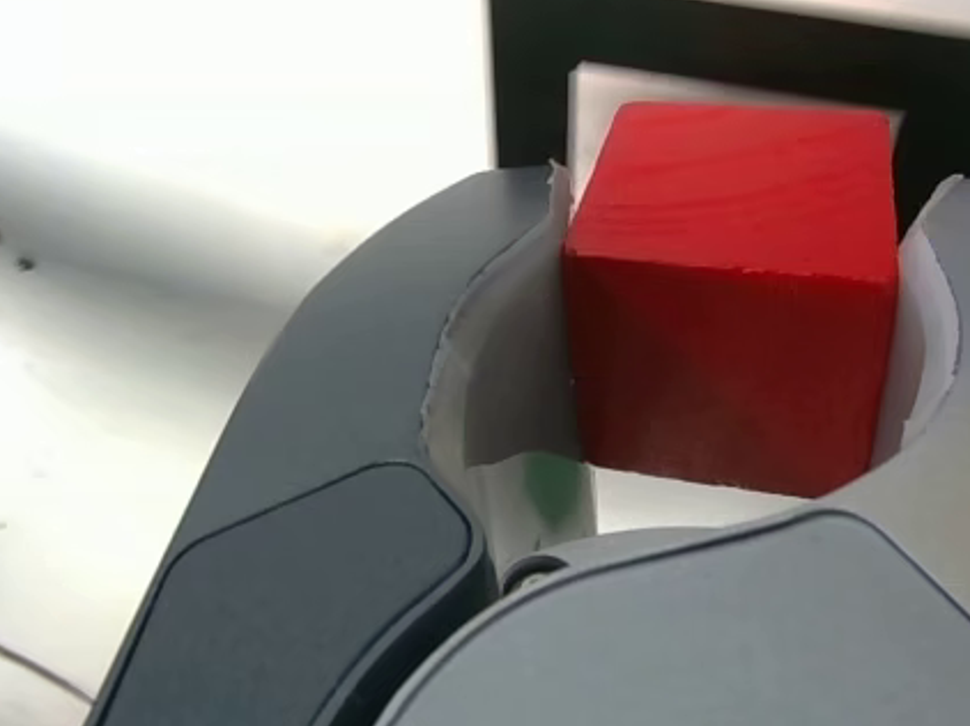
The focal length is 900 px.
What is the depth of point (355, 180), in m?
0.211
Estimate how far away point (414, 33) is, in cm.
18.1
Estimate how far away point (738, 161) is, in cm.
12.2
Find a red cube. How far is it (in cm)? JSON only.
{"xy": [732, 251], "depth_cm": 10.7}
